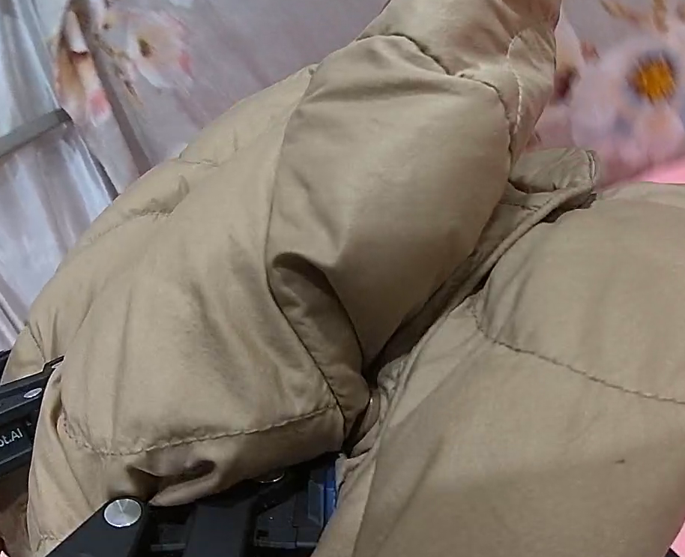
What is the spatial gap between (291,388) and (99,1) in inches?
32.58

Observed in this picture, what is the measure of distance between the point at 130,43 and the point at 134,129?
0.163 meters

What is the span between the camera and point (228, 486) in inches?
2.93

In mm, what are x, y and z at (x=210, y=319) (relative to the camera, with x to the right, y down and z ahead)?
(-24, 8, 83)

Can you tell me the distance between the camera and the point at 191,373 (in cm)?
7.9

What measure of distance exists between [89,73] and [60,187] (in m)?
0.209

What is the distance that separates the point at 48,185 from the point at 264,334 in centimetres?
81.1

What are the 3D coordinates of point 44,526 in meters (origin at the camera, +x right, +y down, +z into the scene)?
(-0.065, 0.055, 0.075)

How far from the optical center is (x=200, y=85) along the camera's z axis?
2.210 ft

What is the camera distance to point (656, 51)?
16.02 inches

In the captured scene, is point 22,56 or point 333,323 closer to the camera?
point 333,323

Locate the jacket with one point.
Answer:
(541, 399)

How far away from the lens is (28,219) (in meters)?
0.657

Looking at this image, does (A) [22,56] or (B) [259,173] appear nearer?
(B) [259,173]

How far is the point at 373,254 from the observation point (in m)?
0.080

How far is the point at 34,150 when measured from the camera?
0.659 m

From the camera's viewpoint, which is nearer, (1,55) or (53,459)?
(53,459)

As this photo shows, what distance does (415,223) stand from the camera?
8.2 centimetres
